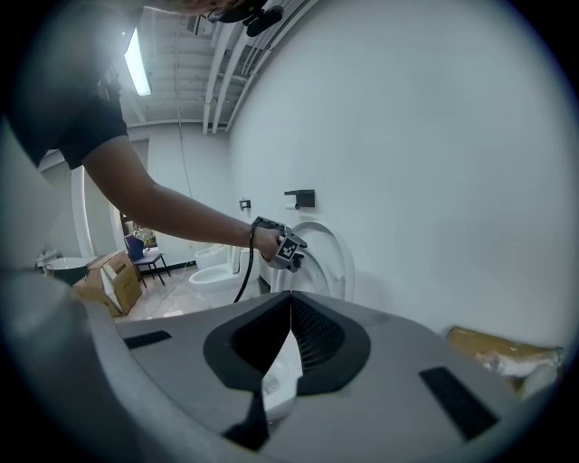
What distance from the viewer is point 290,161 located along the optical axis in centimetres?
88.7

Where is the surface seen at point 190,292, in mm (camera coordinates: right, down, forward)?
(-1418, 890, 1518)

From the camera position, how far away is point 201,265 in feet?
5.721

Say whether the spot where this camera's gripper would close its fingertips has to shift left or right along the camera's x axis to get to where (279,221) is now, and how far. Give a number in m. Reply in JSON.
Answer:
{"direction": "left", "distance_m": 0.120}

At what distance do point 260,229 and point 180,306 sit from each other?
183.4 cm

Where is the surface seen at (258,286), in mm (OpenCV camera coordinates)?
(-408, 668, 1468)

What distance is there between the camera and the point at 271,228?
1.230 ft

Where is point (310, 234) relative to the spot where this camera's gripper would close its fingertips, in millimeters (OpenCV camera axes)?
(73, -24, 445)

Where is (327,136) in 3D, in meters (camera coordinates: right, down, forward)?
(0.165, -0.462, 0.614)

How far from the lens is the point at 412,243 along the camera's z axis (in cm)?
39.4

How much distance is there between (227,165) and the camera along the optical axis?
8.095ft

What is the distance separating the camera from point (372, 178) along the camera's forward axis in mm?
485

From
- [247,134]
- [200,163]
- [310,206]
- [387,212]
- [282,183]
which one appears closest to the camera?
[387,212]

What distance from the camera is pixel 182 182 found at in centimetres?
207.6

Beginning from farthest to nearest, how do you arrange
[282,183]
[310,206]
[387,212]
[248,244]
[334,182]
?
[282,183] → [310,206] → [334,182] → [387,212] → [248,244]

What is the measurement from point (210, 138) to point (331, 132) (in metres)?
2.777

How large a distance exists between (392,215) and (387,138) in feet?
0.945

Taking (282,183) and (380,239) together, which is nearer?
(380,239)

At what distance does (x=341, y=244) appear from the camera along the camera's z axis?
0.405 metres

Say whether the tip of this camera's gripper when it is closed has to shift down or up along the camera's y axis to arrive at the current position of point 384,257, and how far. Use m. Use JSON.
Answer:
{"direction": "down", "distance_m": 0.066}

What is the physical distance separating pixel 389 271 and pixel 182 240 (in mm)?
3034

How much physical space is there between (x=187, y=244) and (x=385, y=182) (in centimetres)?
302.7

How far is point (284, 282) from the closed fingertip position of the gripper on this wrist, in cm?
61.7

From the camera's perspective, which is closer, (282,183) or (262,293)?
(282,183)

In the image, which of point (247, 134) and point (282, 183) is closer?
point (282, 183)

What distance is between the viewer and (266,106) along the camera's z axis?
3.410ft

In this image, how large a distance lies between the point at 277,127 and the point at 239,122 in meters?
1.326
